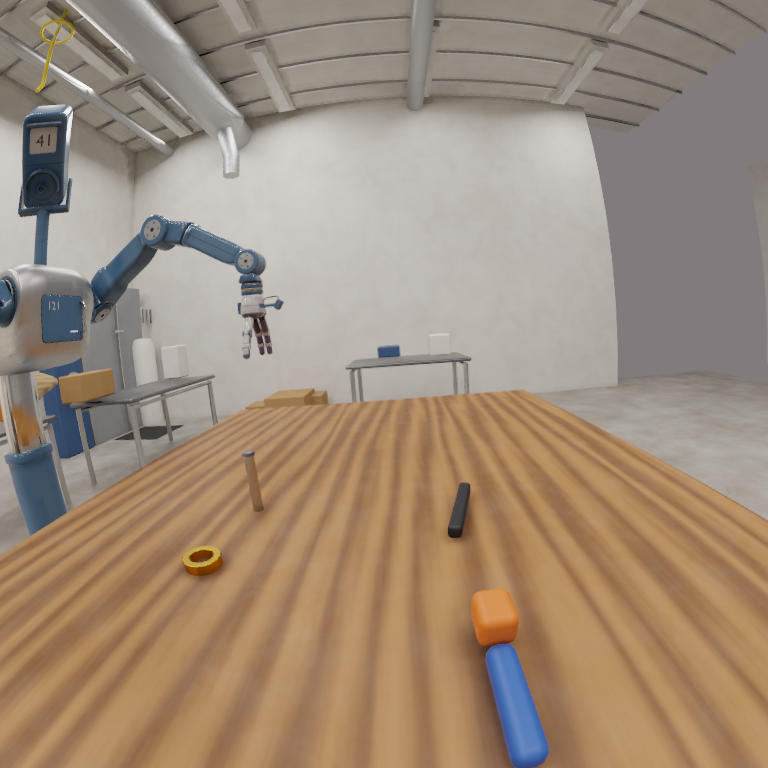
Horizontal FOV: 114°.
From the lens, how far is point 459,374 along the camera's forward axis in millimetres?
5610

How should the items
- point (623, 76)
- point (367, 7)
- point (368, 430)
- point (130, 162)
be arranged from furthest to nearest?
point (130, 162) → point (623, 76) → point (367, 7) → point (368, 430)

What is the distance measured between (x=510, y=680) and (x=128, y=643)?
32.9cm

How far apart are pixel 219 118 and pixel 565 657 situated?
234.75 inches

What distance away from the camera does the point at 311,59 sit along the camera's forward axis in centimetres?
381.2

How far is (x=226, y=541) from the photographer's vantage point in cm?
45.6

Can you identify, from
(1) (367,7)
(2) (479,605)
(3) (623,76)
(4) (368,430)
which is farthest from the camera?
(3) (623,76)

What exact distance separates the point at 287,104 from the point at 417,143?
209.8cm

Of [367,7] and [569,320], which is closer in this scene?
[367,7]

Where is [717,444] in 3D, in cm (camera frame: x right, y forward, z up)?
(293.7, 249.0, -53.3)

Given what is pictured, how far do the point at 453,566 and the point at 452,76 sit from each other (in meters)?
6.295

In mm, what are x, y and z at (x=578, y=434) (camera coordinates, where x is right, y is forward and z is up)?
(432, 781, -112)

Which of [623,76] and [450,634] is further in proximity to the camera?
[623,76]

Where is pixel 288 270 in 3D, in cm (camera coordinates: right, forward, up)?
(-141.3, 544.7, 168.0)

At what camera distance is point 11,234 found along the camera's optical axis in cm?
281.3

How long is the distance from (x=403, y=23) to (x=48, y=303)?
4.947 m

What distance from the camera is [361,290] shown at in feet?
17.943

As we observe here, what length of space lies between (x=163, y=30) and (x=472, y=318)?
17.738ft

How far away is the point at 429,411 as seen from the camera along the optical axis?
115.4 cm

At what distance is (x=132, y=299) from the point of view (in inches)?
202.37

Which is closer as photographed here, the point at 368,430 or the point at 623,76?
the point at 368,430

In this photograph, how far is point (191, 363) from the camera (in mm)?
5680

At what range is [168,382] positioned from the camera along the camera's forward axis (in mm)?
3701
